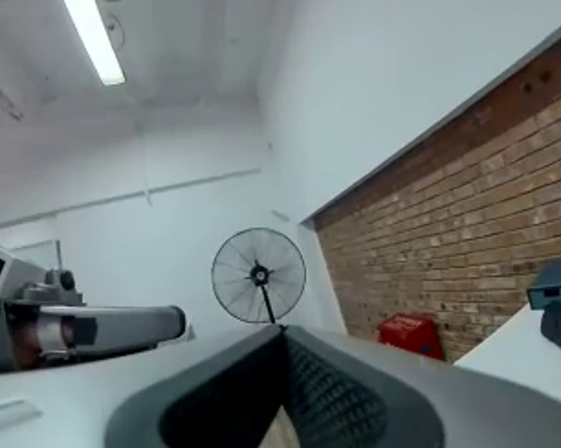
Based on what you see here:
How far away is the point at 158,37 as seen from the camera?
6.818 feet

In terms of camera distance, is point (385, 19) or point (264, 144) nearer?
point (385, 19)

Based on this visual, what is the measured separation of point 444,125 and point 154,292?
9.120 ft

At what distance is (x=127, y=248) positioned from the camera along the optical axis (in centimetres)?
267.9

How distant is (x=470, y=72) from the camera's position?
739 mm

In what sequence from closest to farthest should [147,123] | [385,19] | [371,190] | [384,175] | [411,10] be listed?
[411,10] → [385,19] → [384,175] → [371,190] → [147,123]

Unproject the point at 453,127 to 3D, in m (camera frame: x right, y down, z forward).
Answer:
(0.740, -0.399, 1.020)

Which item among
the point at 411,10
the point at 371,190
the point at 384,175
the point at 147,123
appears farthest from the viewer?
the point at 147,123

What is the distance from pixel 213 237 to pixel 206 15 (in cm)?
211.7

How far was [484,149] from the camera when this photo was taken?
0.910 meters

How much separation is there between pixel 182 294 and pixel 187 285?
4.21 inches

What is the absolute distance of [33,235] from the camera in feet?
8.231

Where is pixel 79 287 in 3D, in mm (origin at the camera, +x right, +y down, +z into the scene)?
(-2068, 689, 2526)

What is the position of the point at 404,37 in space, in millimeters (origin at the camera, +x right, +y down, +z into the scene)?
(516, -766, 943)

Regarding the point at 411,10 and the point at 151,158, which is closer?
the point at 411,10

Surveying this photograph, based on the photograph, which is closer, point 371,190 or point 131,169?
point 371,190

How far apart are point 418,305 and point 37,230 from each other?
365.2cm

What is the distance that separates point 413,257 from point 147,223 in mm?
2495

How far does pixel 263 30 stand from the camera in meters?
2.266

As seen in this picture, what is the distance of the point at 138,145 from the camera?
2.862 metres

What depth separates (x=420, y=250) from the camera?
143.0cm

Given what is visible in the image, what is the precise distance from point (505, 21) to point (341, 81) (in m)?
0.993

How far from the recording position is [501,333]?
594mm
